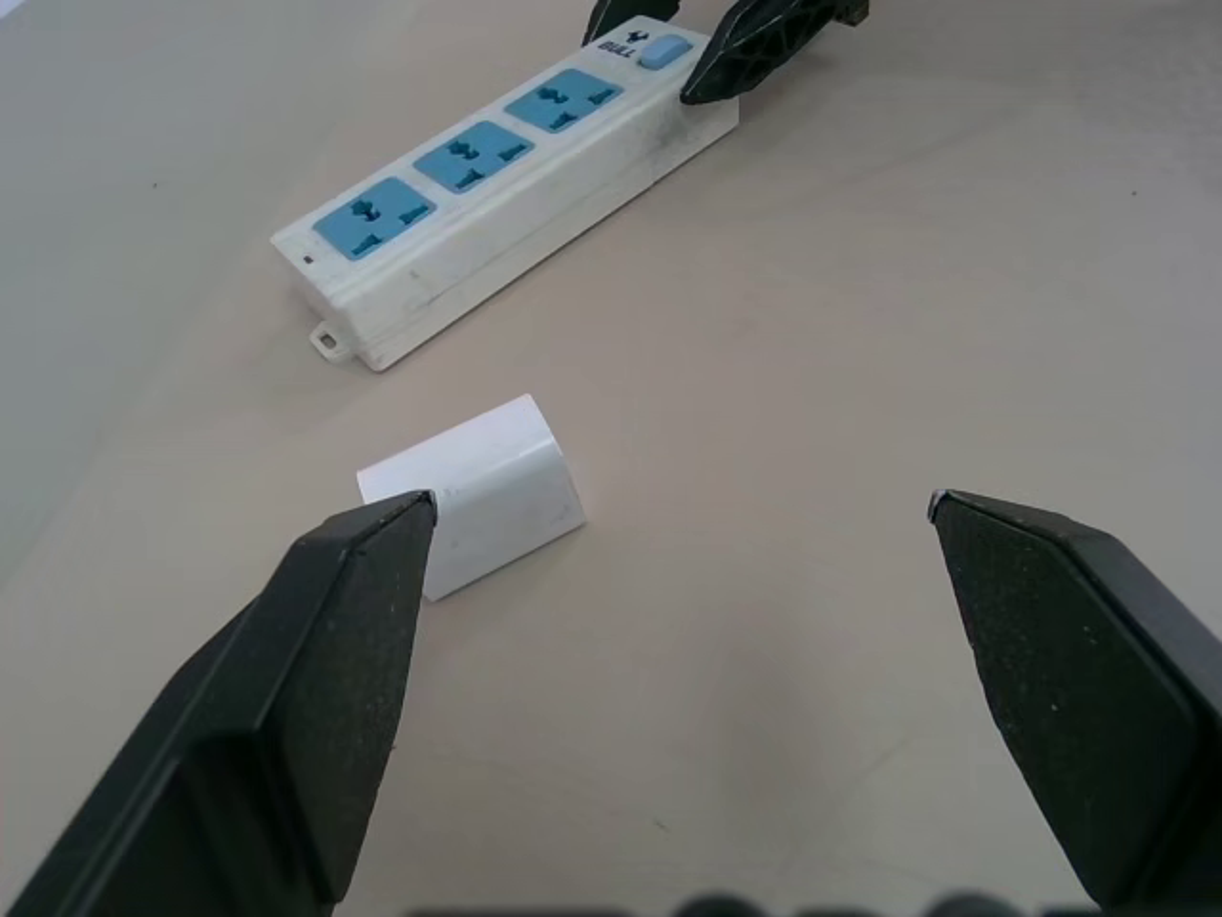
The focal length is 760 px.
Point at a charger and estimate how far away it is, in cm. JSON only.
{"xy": [476, 493], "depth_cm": 17.1}
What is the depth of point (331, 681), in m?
0.067
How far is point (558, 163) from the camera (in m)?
0.259
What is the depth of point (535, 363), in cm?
24.6
